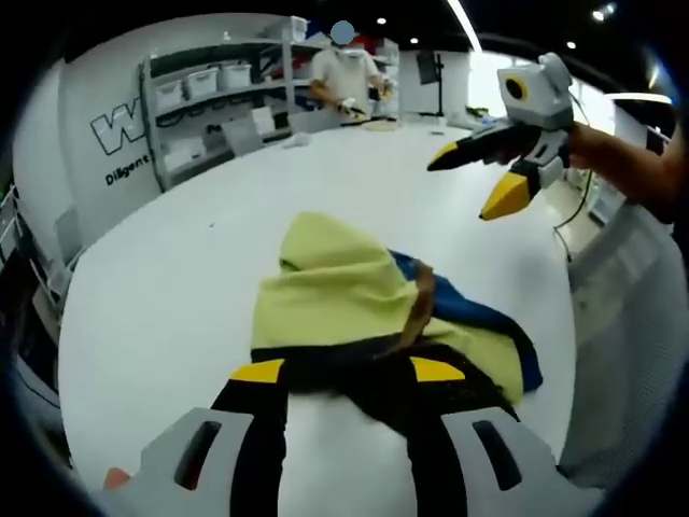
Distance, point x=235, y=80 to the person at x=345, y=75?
about 110.3 cm
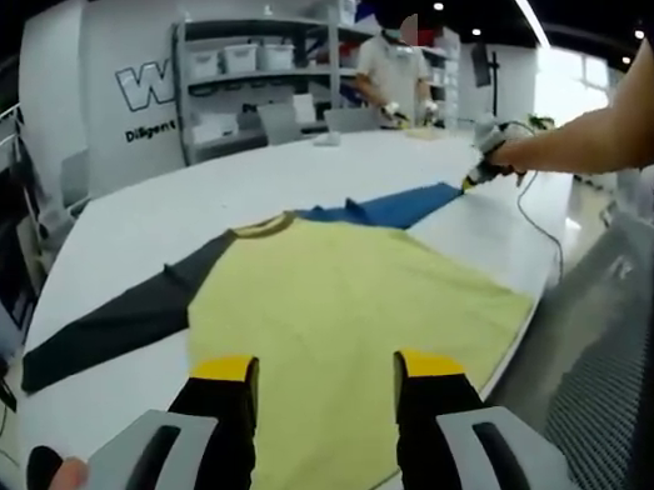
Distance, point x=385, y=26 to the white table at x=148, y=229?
about 176.6 cm
